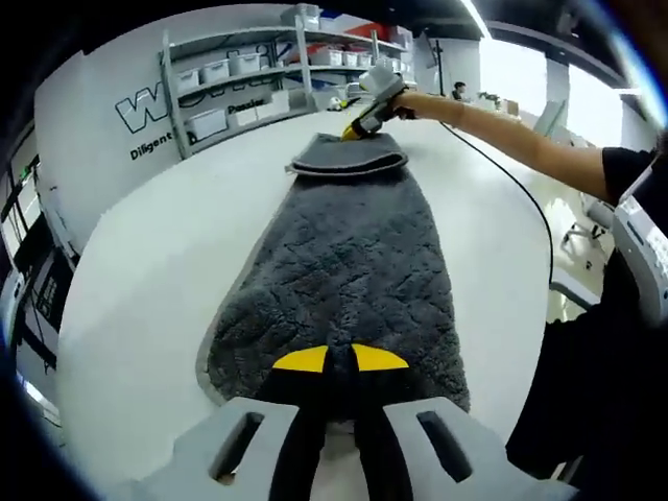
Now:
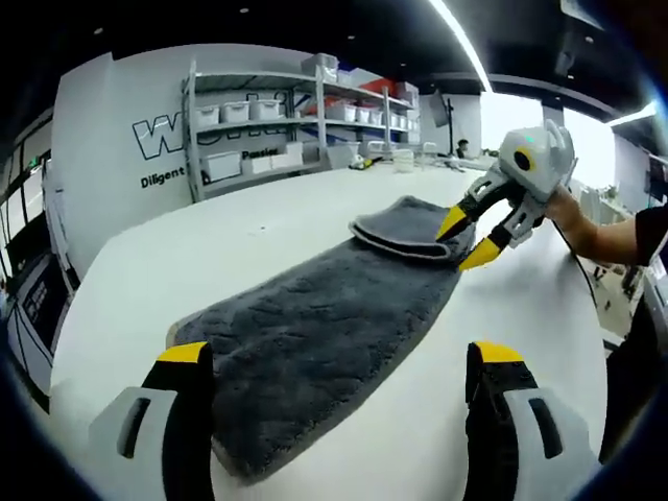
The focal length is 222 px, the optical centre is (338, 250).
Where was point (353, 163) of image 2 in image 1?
[330, 105]
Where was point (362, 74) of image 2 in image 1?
[349, 20]
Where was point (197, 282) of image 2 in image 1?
[160, 226]
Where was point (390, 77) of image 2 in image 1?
[380, 22]
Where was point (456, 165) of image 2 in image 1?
hidden
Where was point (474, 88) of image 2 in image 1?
[472, 33]
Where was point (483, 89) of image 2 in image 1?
[482, 35]
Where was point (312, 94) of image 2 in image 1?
[294, 43]
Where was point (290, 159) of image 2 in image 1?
[276, 107]
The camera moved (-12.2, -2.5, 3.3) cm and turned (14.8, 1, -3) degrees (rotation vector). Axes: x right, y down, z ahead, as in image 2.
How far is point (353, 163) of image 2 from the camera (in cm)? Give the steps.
Same point in image 1: (330, 105)
Lens distortion: too large to triangulate
Estimated depth ≈ 132.0 cm
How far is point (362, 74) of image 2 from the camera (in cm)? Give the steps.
Same point in image 1: (349, 20)
Lens distortion: too large to triangulate
Estimated depth ≈ 340.3 cm
